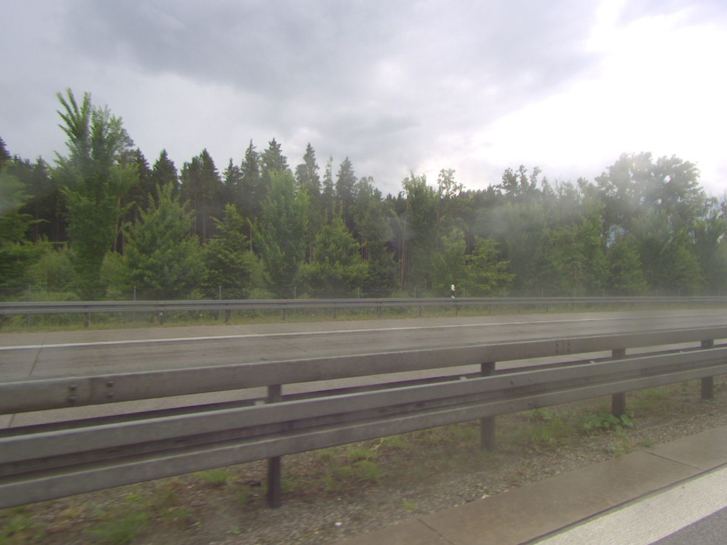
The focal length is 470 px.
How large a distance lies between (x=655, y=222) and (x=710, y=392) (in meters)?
33.2

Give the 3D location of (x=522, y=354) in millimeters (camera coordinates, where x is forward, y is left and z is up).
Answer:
(4235, -1420, -705)

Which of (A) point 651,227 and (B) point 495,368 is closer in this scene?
(B) point 495,368

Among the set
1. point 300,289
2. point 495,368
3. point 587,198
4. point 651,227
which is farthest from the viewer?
point 651,227

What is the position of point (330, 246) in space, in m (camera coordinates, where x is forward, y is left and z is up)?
(20.75, 1.46, 1.09)

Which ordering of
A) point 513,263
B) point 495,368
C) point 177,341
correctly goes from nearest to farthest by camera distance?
point 495,368 < point 177,341 < point 513,263

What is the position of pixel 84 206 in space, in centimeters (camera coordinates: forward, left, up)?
(1563, 940, 213)

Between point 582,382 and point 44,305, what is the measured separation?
1363 centimetres

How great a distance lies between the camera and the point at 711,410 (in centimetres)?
563

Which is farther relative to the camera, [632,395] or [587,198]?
[587,198]

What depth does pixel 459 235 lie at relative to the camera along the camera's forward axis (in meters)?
25.1

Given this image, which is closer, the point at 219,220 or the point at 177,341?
the point at 177,341

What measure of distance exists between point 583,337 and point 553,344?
0.48 m

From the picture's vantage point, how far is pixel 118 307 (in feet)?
44.7

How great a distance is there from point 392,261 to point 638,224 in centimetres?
2262

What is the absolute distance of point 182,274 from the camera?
16.9 m

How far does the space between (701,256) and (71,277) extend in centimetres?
4389

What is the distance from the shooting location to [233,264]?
18.4 m

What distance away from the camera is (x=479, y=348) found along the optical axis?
403 cm

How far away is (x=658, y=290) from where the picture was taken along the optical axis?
34831mm

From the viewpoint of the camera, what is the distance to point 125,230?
1701cm

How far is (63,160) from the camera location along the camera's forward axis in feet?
52.4

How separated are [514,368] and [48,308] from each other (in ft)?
42.3
